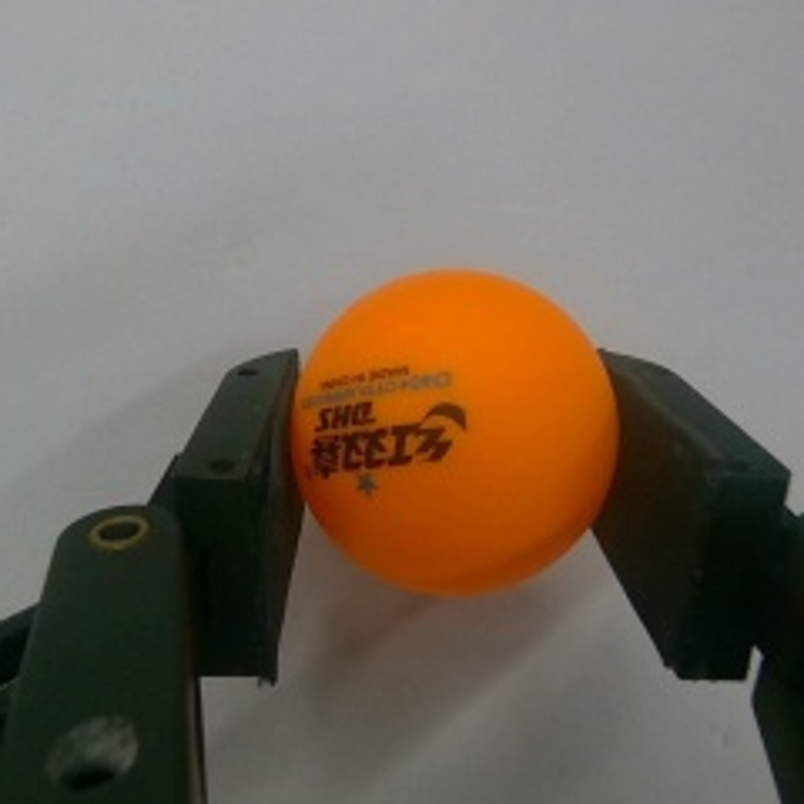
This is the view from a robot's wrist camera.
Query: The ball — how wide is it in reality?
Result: Around 3.9 cm across.
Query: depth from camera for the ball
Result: The camera is 7.9 cm from the ball.
